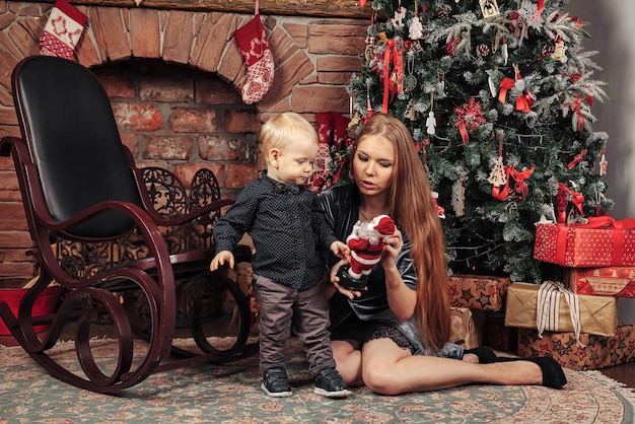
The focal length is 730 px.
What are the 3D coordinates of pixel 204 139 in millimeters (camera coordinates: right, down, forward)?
(-569, -365, 3664)

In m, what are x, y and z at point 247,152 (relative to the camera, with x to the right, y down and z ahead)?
(-0.36, -0.30, 3.70)

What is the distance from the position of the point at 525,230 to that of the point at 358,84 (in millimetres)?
922

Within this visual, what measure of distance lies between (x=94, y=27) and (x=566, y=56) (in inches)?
80.2

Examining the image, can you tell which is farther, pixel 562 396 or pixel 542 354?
pixel 542 354

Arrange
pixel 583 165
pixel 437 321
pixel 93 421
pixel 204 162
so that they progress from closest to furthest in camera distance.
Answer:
pixel 93 421
pixel 437 321
pixel 583 165
pixel 204 162

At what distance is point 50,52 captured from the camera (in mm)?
3205

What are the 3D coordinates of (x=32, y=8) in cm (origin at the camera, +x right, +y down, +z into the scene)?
(-127, -91, 325)

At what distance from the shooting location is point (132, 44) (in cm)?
332

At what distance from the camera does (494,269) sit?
9.68 feet

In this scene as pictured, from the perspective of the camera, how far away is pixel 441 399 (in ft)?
7.23

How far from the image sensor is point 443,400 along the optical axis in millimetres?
2193

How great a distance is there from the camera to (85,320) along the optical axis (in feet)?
7.51

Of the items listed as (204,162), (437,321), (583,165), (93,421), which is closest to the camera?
(93,421)

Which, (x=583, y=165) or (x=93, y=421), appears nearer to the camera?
(x=93, y=421)

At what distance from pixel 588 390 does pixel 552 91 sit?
1.16 metres

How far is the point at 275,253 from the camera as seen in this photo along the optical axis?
7.28ft

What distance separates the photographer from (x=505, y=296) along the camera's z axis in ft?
9.25

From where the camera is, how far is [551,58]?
2807 millimetres

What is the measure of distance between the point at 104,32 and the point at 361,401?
6.82ft

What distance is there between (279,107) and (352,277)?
151cm

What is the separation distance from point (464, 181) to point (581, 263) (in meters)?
0.54

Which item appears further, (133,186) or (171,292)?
(133,186)
